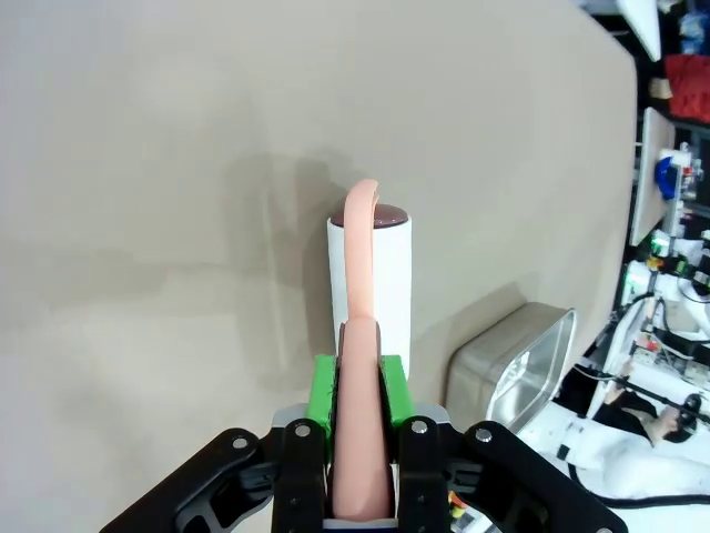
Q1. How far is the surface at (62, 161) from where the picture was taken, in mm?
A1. 123 mm

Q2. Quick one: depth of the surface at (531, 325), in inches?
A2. 14.3 in

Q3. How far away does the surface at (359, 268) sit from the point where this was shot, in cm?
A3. 16.3 cm

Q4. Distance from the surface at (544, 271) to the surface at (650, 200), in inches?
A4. 63.2 in

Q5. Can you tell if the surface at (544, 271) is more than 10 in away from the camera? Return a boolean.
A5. true

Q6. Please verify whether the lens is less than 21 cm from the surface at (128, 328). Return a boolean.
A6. true

